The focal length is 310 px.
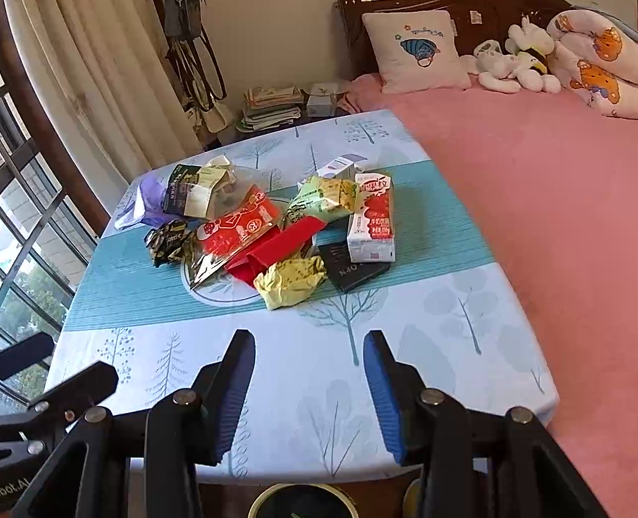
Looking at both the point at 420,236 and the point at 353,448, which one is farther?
the point at 420,236

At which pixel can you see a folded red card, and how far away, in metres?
(278, 246), 0.371 metres

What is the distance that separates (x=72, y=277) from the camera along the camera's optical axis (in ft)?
2.566

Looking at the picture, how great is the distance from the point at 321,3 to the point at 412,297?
149.1 centimetres

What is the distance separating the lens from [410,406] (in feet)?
0.241

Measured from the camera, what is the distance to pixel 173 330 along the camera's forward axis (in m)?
0.381

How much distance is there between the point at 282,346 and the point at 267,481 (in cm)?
15.4

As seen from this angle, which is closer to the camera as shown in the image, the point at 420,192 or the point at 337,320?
the point at 337,320

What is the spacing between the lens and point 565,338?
38.7 centimetres

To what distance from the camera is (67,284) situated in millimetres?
767

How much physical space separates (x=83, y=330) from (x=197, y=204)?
0.995 ft

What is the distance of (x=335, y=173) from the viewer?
473 mm

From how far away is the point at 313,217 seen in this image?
39.4 cm

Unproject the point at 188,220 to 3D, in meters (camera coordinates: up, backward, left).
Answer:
(0.061, -0.464, 0.209)

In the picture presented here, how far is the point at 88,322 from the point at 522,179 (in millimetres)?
995

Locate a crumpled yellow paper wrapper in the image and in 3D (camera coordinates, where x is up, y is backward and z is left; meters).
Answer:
(291, 281), at (-0.026, -0.353, 0.031)

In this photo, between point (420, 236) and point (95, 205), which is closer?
point (420, 236)

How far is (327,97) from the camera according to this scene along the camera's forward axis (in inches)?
46.67

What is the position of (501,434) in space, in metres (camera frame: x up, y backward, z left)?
(-0.047, -0.063, -0.050)
